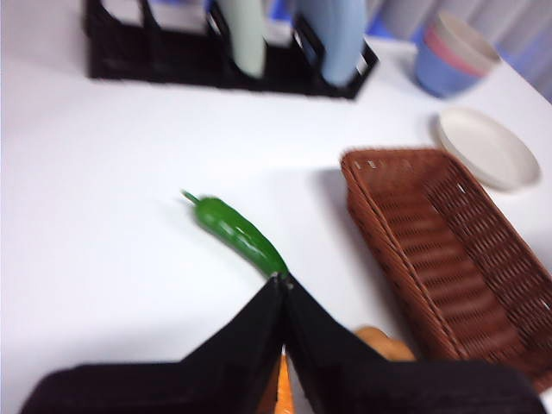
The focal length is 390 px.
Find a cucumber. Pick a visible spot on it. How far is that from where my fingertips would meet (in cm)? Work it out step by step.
Where the fingertips would meet: pixel (282, 286), depth ≈ 13.3 cm
Cucumber: pixel (240, 235), depth ≈ 36.9 cm
Ahead = object depth - fingertip depth = 36.9 - 13.3 = 23.6 cm
Right of the fingertips ≈ -4.0 cm
Down from the fingertips ≈ 0.0 cm
Distance = √(ahead² + right² + down²) = √(23.6² + (-4.0)² + 0.0²) = 23.9 cm
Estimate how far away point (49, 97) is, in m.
0.43
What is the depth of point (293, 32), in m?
0.64
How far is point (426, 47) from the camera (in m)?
0.72
